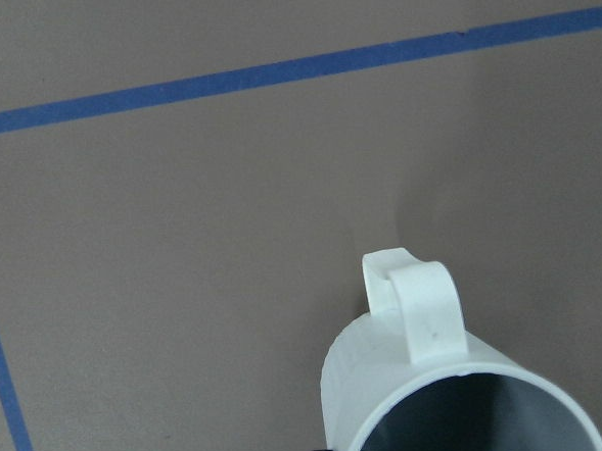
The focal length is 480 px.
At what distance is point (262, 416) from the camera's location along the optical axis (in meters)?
0.26

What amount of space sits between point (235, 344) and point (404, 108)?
14.9 centimetres

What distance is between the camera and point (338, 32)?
0.22 meters

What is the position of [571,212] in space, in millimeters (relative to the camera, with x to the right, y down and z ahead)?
(134, -6, 234)

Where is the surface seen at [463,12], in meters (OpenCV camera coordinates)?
(0.076, -0.100, 0.220)

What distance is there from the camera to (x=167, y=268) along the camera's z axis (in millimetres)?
249

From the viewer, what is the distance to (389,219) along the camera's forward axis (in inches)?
9.41

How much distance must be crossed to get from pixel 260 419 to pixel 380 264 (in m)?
0.13

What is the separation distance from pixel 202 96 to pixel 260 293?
0.339 ft

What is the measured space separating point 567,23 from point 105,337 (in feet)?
0.92

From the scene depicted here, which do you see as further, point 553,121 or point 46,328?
point 46,328

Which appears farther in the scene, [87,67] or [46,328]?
[46,328]

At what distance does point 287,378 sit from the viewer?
0.26 meters

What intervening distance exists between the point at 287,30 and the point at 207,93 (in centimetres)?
4.9

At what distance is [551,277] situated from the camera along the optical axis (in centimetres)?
24.0

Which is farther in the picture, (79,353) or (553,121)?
(79,353)

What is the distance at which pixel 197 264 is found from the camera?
247 millimetres

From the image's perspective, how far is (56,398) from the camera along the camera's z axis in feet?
0.87

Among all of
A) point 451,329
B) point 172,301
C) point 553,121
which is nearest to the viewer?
point 451,329

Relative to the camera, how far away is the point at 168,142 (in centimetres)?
23.7

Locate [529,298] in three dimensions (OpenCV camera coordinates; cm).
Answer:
(11.7, 3.8, 24.3)

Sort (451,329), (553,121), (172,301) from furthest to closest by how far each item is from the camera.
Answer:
(172,301)
(553,121)
(451,329)

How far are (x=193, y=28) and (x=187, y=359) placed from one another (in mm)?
170
